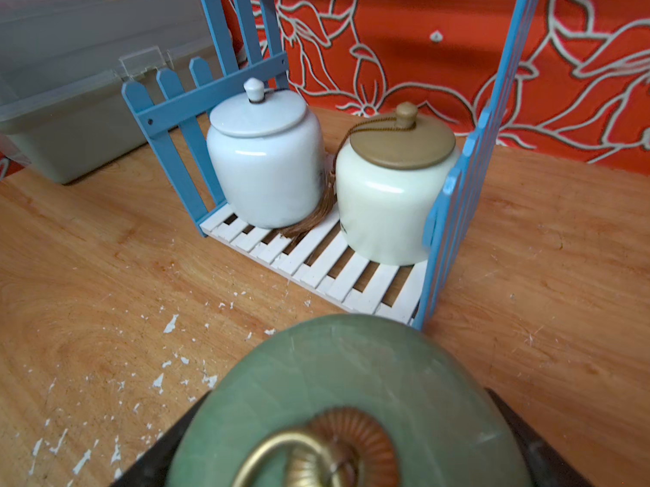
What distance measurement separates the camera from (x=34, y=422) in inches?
10.17

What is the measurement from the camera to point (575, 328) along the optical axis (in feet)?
0.826

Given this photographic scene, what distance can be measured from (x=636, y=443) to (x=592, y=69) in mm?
429

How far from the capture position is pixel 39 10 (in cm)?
42.5

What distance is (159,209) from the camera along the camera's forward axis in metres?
0.438

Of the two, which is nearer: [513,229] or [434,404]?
[434,404]

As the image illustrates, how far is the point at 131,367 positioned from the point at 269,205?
18.9 cm

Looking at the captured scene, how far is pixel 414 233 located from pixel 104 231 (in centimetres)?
40.7

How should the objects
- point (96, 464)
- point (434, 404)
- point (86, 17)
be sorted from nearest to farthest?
point (434, 404) → point (96, 464) → point (86, 17)

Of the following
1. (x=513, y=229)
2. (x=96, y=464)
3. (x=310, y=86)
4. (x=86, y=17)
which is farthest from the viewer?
(x=310, y=86)

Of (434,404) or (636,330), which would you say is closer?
(434,404)

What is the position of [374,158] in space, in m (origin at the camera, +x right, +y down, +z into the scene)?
(0.043, -0.069, 0.247)

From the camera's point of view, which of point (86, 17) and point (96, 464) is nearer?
point (96, 464)

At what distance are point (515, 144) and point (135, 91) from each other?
1.792 ft

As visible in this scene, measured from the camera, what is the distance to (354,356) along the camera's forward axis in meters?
0.069

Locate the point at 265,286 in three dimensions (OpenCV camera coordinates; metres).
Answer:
(-0.063, 0.044, 0.326)

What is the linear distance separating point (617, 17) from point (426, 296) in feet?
1.444

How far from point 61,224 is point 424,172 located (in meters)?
0.491

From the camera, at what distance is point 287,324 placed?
292 mm

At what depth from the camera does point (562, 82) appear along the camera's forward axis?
0.396 meters

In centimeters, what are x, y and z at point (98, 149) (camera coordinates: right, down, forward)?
(-37.6, -14.6, 51.7)

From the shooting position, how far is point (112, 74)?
1.619ft

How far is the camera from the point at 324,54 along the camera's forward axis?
588 millimetres
